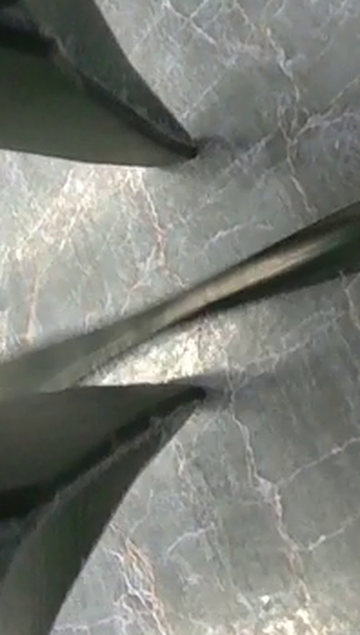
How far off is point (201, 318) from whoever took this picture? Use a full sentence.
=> The distance between the lens and point (201, 318) is 5.8 inches.
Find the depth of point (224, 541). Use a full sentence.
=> Relative to the camera, point (224, 541) sits at a depth of 5.7 inches.
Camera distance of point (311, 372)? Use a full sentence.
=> Measured from the camera, point (311, 372) is 5.1 inches away.
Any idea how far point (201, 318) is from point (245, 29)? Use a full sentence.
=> The Euclidean distance from point (201, 318) to point (245, 29) measures 2.1 inches.
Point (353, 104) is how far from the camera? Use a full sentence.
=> From where the picture was taken, point (353, 104) is about 4.8 inches away.
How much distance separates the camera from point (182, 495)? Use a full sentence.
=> Measured from the camera, point (182, 495) is 6.0 inches away.
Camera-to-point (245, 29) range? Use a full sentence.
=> The distance between the camera and point (245, 29) comes out to 5.4 inches.
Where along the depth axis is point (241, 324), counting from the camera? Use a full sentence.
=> From the lens, point (241, 324) is about 5.6 inches away.
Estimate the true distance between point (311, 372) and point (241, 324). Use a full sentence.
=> Between point (311, 372) and point (241, 324), the distance is 0.7 inches.
